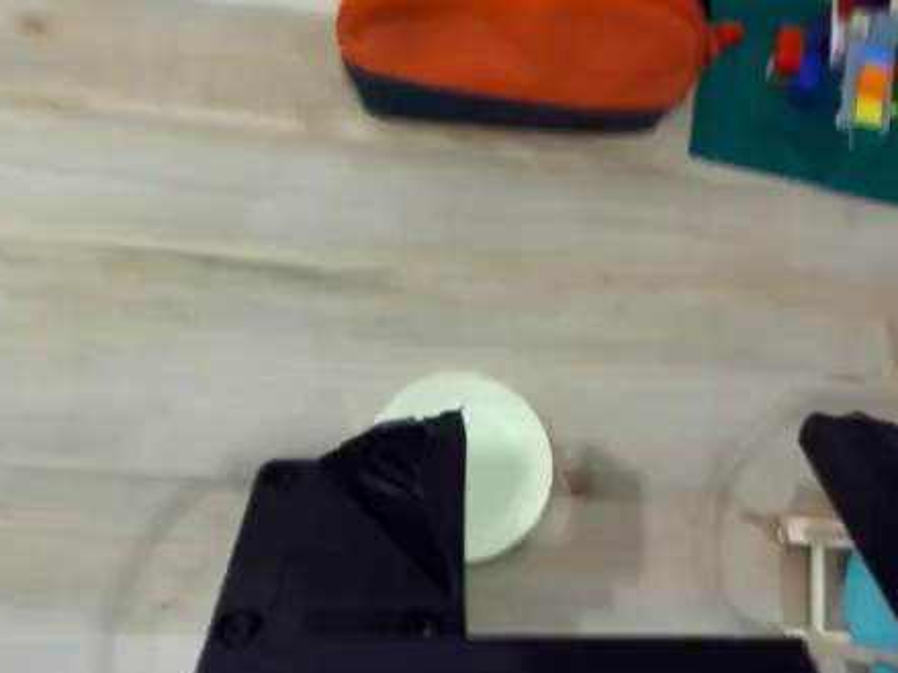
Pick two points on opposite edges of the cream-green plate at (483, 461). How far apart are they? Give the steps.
Actual size ~ 11.7 cm
Edges: (426, 374), (531, 533)
Apparent size = sqrt((531 - 426)**2 + (533 - 374)**2) = 191 px
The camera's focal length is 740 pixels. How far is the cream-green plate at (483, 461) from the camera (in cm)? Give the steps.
Depth = focal length * actual size / apparent size = 740 * 11.7 / 191 = 45.3 cm
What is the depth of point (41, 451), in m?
0.429
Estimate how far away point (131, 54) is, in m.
0.485
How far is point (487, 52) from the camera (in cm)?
45.6
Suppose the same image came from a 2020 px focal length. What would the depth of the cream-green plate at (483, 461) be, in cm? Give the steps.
Depth = focal length * actual size / apparent size = 2020 * 11.7 / 191 = 123.7 cm
